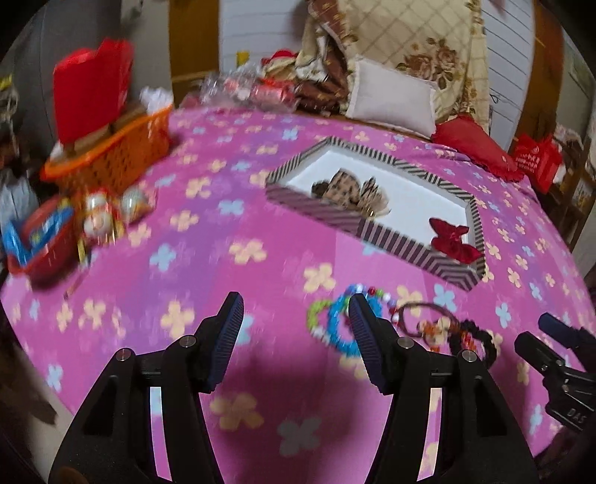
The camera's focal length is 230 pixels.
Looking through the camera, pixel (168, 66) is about 89.9 centimetres away.
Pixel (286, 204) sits 32.4 centimetres from the camera.
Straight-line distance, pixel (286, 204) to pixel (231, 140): 29.7 centimetres.
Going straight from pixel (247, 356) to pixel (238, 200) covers 22.9 centimetres.
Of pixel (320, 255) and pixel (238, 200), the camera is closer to pixel (320, 255).
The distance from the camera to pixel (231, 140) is 50.0 centimetres.
